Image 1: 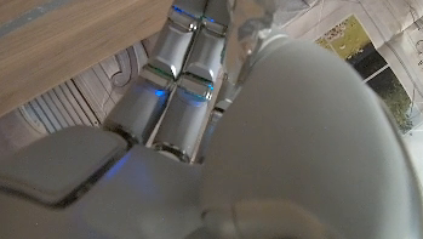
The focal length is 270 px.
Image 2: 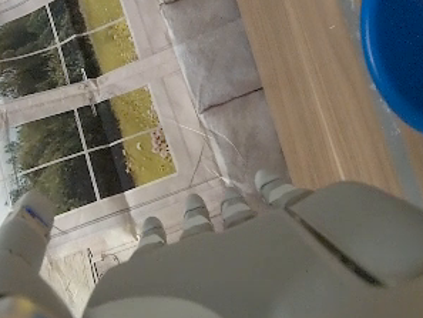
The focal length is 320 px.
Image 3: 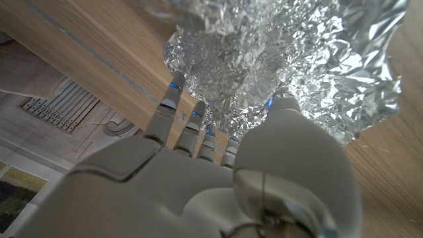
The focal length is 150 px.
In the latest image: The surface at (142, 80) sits twenty-seven centimetres from the camera.
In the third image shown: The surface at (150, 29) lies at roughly eighteen centimetres from the camera.
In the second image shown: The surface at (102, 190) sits forty-five centimetres from the camera.
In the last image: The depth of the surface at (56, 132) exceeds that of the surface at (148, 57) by twenty-one centimetres.
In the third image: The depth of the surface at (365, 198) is twenty-four centimetres.
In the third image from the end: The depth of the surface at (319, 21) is fifty-five centimetres.
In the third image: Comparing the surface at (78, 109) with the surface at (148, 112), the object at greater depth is the surface at (78, 109).
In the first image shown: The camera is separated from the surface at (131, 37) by fifty centimetres.
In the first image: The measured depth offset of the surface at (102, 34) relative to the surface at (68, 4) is twelve centimetres.
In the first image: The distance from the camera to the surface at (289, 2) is fifty-five centimetres.
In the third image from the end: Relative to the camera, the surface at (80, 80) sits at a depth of fifty-five centimetres.
